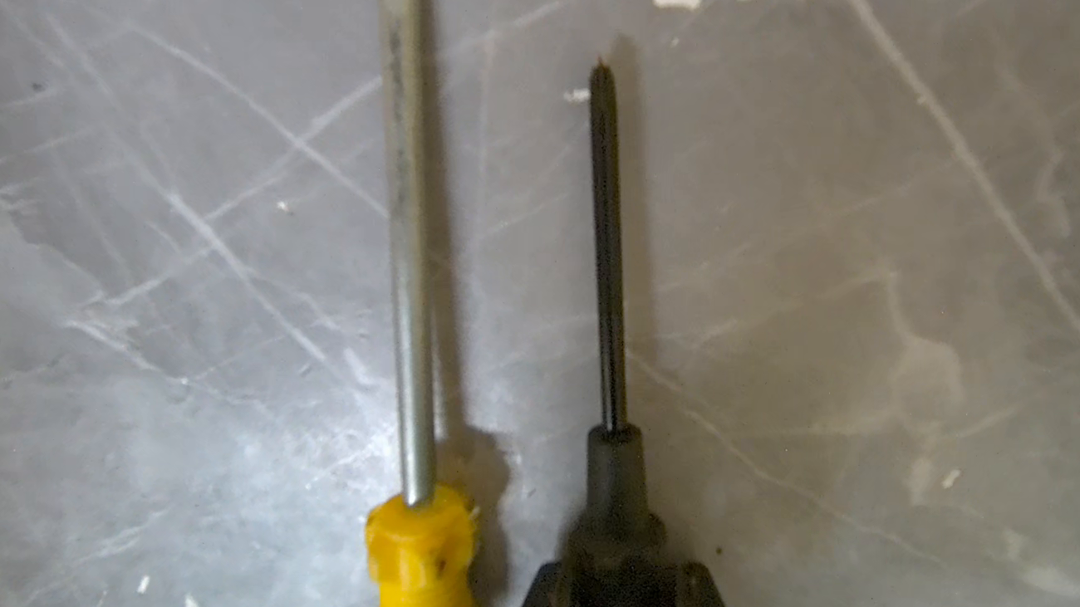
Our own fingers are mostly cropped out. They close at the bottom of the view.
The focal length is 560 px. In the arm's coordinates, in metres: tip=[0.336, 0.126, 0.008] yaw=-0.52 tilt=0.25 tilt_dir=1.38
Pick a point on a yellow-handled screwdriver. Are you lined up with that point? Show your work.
Yellow-handled screwdriver: at (405, 205)
Going straight down, the gripper lands at: (607, 593)
Offset right in the image ≈ -0.030 m
Offset up in the image ≈ 0.061 m
Image right, in the arm's axes = (cos(yaw), sin(yaw)) = (cos(-0.52), sin(-0.52)) = (0.868, -0.497)
Image up, in the arm's axes = (-sin(yaw), cos(yaw)) = (0.497, 0.868)
Move = offset right * image right + offset up * image up = -0.030 * (0.868, -0.497) + 0.061 * (0.497, 0.868) = (0.004, 0.068) m
New position = tip + move = (0.336, 0.126) + (0.004, 0.068) = (0.340, 0.194) m
Distance to move = sqrt(0.004^2 + 0.068^2) = 0.068 m
Lined up (within 0.02 m)? 0.068 >= 0.02, so no
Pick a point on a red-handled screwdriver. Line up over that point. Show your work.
Red-handled screwdriver: at (606, 256)
Going straight down, the gripper lands at: (607, 593)
Offset right in the image ≈ 0.000 m
Offset up in the image ≈ 0.054 m
Image right, in the arm's axes = (cos(yaw), sin(yaw)) = (cos(-0.52), sin(-0.52)) = (0.868, -0.497)
Image up, in the arm's axes = (-sin(yaw), cos(yaw)) = (0.497, 0.868)
Move = offset right * image right + offset up * image up = 0.000 * (0.868, -0.497) + 0.054 * (0.497, 0.868) = (0.027, 0.047) m
New position = tip + move = (0.336, 0.126) + (0.027, 0.047) = (0.363, 0.173) m
Distance to move = sqrt(0.027^2 + 0.047^2) = 0.054 m
Lined up already (within 0.02 m)? 0.054 >= 0.02, so no
